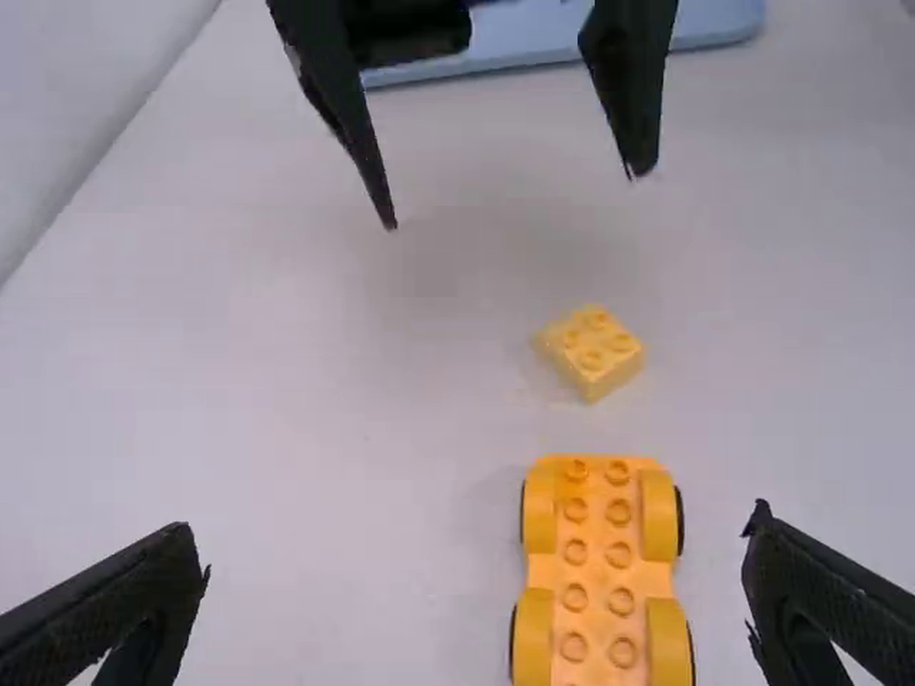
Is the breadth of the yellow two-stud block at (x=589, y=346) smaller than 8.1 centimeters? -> Yep
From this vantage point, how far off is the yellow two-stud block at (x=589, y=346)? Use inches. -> Roughly 10.4 inches
